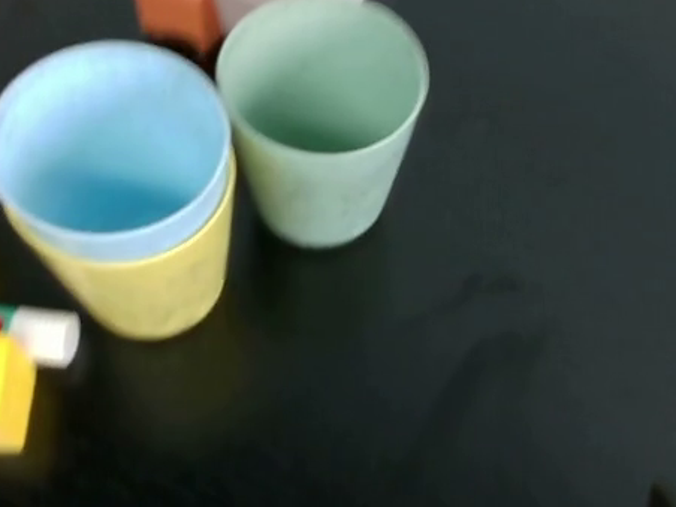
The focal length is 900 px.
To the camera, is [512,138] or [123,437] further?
[512,138]

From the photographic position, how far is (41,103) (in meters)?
0.313

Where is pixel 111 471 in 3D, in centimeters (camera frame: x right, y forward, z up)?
(-8.8, 35.1, -8.5)

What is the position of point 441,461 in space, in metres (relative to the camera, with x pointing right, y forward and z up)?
(0.042, 0.362, -0.084)

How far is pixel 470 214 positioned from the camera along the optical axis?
418 millimetres

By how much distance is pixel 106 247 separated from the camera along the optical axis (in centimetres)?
28.8

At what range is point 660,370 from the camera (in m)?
0.388

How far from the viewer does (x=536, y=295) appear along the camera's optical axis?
0.401 meters

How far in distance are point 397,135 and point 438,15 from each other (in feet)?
0.561

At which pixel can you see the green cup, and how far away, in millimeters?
(322, 123), 414 millimeters

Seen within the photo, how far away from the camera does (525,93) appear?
455 mm

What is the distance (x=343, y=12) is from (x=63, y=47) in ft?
0.524

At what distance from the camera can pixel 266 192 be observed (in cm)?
36.5

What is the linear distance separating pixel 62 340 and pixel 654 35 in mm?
334

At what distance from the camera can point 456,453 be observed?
364 millimetres

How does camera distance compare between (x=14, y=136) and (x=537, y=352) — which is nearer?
(x=14, y=136)

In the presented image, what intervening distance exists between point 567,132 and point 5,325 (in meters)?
0.272

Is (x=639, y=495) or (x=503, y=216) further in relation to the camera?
(x=503, y=216)
